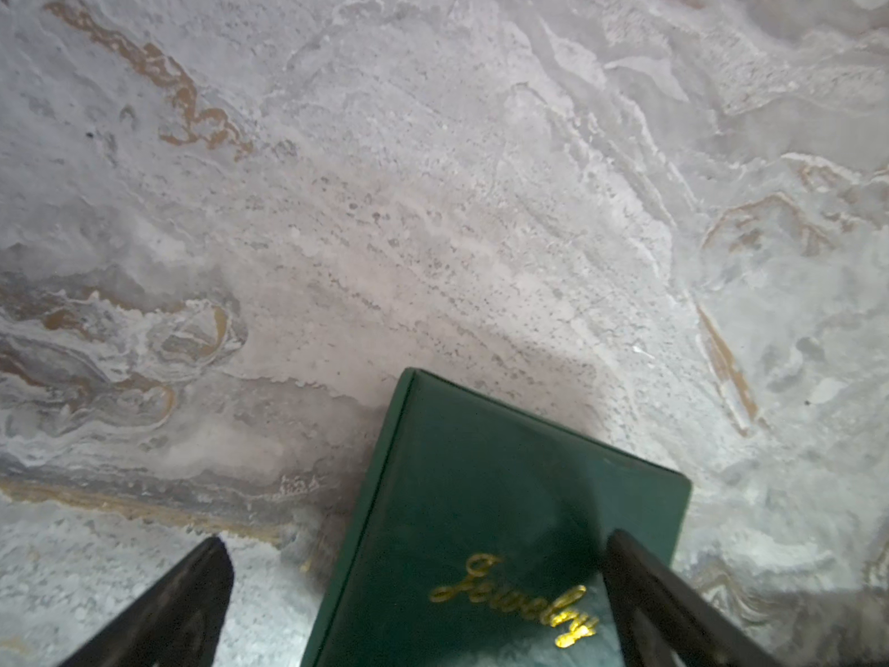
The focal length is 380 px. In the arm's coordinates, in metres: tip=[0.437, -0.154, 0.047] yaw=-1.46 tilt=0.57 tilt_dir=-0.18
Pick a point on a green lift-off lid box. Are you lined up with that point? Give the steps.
Green lift-off lid box: at (495, 499)
Spot straight below the gripper: (416, 551)
Offset right in the picture ≈ 0.019 m
Offset up in the picture ≈ 0.013 m
Picture right, in the arm's axes = (cos(yaw), sin(yaw)) = (cos(-1.46), sin(-1.46)) = (0.111, -0.994)
Picture up, in the arm's axes = (-sin(yaw), cos(yaw)) = (0.994, 0.111)
Move = offset right · picture right + offset up · picture up = 0.019 · (0.111, -0.994) + 0.013 · (0.994, 0.111) = (0.015, -0.017) m
New position = tip + move = (0.437, -0.154) + (0.015, -0.017) = (0.452, -0.171) m
Distance to move = √(0.015² + (-0.017)²) = 0.023 m
Lined up (within 0.02 m)? 0.023 ≥ 0.02, so no
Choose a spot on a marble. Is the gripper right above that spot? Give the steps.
Marble: at (615, 205)
Spot straight below the gripper: (416, 551)
Offset right in the picture ≈ 0.081 m
Offset up in the picture ≈ 0.099 m
Picture right, in the arm's axes = (cos(yaw), sin(yaw)) = (cos(-1.46), sin(-1.46)) = (0.111, -0.994)
Picture up, in the arm's axes = (-sin(yaw), cos(yaw)) = (0.994, 0.111)
Move = offset right · picture right + offset up · picture up = 0.081 · (0.111, -0.994) + 0.099 · (0.994, 0.111) = (0.107, -0.070) m
New position = tip + move = (0.437, -0.154) + (0.107, -0.070) = (0.544, -0.224) m
Distance to move = √(0.107² + (-0.070)²) = 0.128 m
Lined up (within 0.02 m)? 0.128 ≥ 0.02, so no
